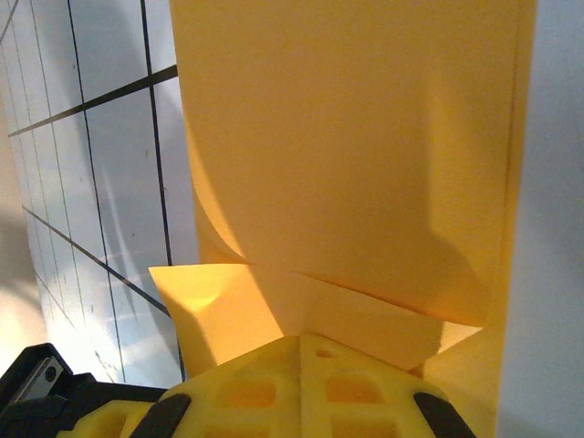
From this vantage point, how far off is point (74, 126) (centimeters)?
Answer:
23 cm
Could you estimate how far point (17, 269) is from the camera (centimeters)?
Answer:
59 cm
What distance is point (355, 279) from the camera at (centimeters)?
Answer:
8 cm
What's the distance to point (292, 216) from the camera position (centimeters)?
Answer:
9 cm
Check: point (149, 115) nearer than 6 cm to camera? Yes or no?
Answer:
no
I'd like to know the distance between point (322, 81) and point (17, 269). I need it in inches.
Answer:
28 in
